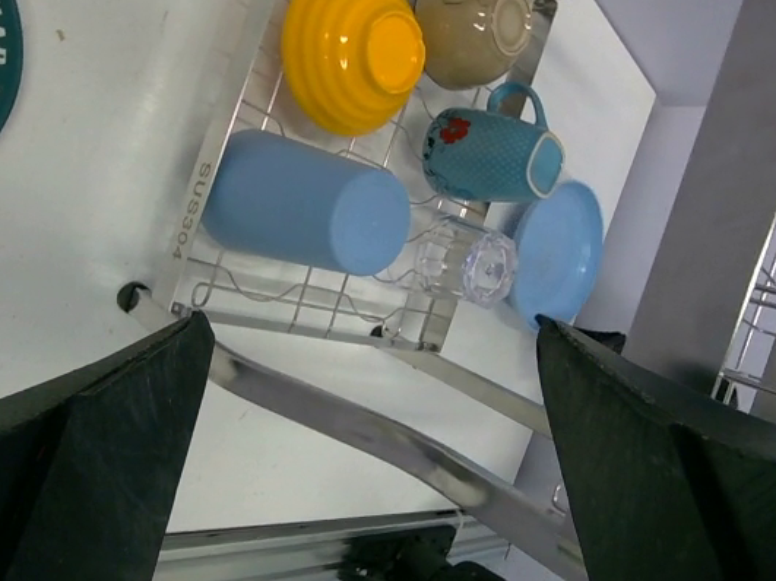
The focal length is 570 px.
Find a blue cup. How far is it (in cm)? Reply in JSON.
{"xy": [307, 210], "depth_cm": 30.9}
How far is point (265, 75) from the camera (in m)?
0.443
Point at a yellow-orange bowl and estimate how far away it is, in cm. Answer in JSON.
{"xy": [354, 45], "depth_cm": 38.7}
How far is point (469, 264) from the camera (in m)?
0.465
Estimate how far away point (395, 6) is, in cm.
39.7
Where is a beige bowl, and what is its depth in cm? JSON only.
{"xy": [474, 21], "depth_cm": 44.6}
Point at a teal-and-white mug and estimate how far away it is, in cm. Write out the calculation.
Location: (493, 155)
Edges: (430, 182), (548, 129)
Apparent span = √((548 − 430)² + (182 − 129)²) = 129 px
Actual span ≈ 11.3 cm
Distance from the camera = focal length × actual span / apparent span = 570 × 11.3 / 129 = 49.9 cm
